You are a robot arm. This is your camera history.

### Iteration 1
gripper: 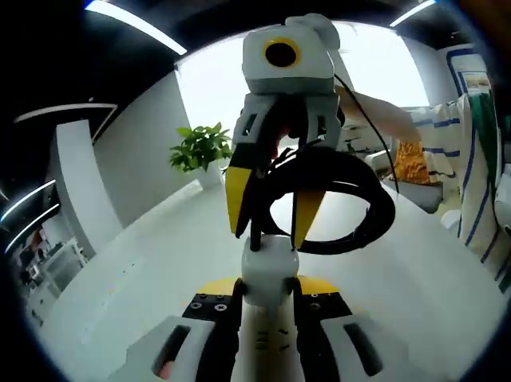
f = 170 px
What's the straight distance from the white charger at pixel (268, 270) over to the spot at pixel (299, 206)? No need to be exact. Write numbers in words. Forty-five millimetres.
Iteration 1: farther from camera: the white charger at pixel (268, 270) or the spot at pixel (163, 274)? The spot at pixel (163, 274).
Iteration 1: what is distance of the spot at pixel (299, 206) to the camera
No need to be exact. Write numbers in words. One hundred seven millimetres.

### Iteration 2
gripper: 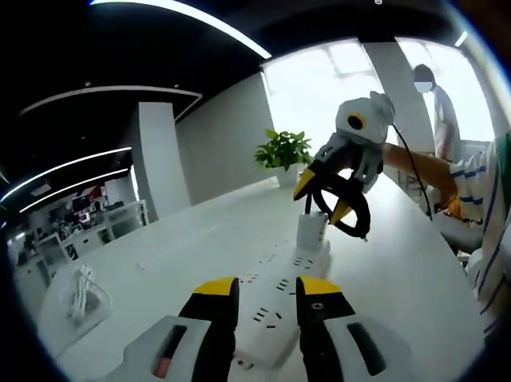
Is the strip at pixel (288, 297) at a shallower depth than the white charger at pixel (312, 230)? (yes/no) Yes.

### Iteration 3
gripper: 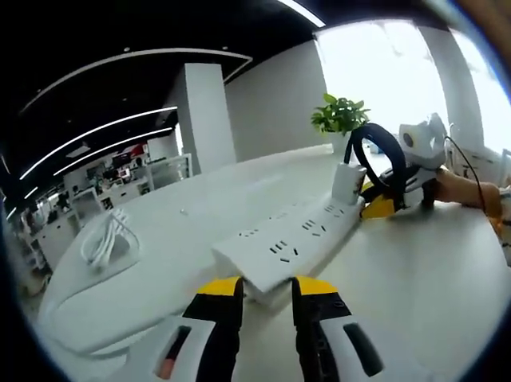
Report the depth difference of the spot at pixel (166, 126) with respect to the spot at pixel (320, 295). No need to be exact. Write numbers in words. Four thousand one hundred ninety-one millimetres.
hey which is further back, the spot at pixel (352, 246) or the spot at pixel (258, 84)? The spot at pixel (258, 84).
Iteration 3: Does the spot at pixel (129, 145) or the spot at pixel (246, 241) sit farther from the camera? The spot at pixel (129, 145).

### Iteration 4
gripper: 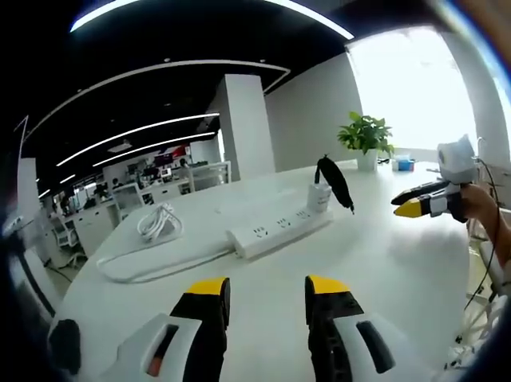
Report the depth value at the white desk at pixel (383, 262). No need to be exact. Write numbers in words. One hundred seventy-two millimetres.
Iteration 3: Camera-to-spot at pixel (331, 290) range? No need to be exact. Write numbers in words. Eighty-one millimetres.
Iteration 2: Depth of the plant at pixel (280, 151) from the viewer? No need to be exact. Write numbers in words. Nine hundred thirty-seven millimetres.
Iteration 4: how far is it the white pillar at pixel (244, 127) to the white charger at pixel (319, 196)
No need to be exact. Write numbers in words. Three thousand one hundred fifty-nine millimetres.
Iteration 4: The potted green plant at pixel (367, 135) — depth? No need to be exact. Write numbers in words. Seven hundred seventy-one millimetres.
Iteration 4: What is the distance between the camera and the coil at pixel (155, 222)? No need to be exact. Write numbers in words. Three hundred sixty-seven millimetres.
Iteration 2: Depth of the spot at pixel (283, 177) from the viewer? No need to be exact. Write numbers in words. Nine hundred eighty-two millimetres.
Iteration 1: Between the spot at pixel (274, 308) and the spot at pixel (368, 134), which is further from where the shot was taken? The spot at pixel (368, 134).
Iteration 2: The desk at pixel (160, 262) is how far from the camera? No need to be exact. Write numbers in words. Three hundred twenty-nine millimetres.
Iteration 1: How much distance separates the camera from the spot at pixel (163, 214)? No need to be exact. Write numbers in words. Six hundred ninety-three millimetres.
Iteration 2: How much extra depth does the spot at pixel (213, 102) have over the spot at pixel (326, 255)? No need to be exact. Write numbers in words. Two thousand five hundred forty-one millimetres.
